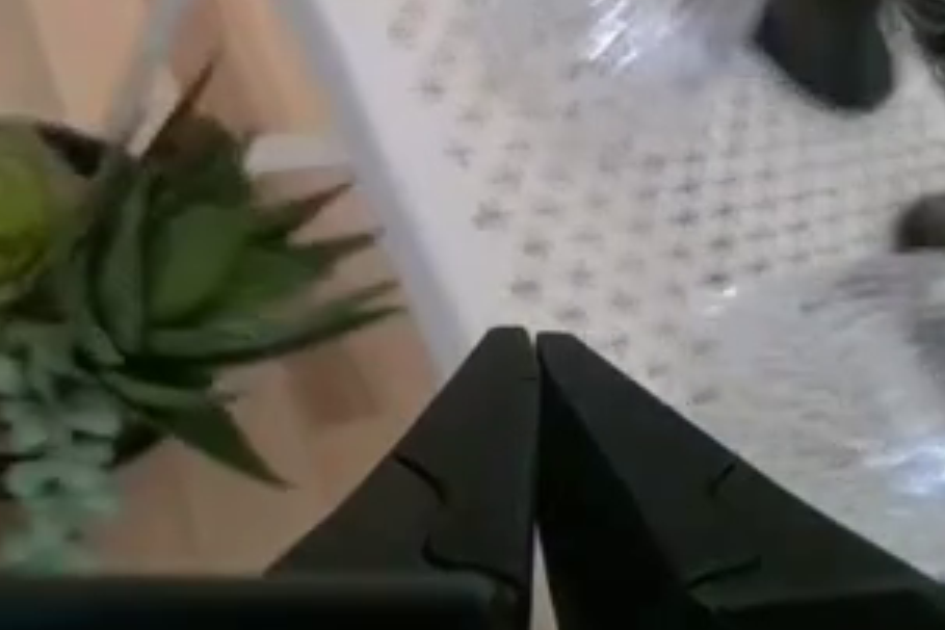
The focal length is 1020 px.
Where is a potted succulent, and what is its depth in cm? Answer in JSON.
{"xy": [51, 272], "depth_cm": 22.4}
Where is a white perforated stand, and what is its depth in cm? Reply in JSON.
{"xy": [556, 229], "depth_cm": 21.5}
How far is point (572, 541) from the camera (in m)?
0.083
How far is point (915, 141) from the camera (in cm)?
31.5
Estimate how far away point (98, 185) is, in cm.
23.5
